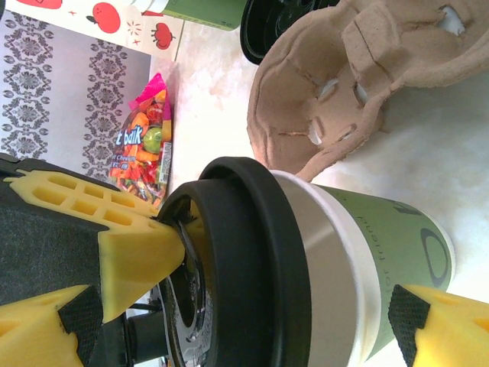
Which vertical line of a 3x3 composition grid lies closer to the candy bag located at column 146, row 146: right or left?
left
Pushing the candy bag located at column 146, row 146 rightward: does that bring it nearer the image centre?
yes
